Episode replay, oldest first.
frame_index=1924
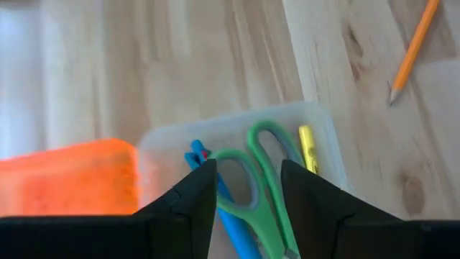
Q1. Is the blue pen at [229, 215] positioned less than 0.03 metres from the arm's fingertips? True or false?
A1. False

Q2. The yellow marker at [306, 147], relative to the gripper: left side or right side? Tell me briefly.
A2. Right, as far as I can tell.

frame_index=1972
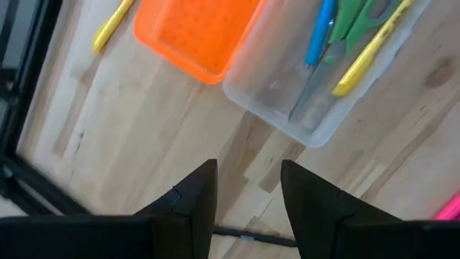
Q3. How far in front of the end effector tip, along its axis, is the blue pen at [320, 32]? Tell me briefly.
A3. 0.182 metres.

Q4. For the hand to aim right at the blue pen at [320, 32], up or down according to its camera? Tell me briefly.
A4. That's a move up.

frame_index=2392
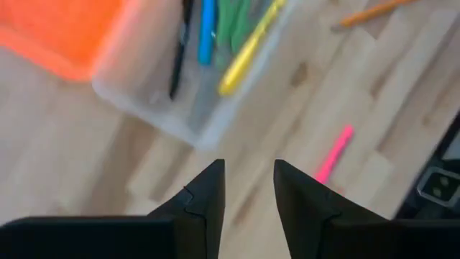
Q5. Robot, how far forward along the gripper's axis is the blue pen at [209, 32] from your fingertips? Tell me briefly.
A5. Looks like 0.173 metres.

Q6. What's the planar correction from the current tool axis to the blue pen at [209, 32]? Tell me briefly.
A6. Approximately 0.035 metres to the left and 0.070 metres up.

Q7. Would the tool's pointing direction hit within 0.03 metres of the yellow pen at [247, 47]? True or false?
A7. False

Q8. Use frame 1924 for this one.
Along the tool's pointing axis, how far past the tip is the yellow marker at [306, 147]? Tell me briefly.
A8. About 0.069 metres.

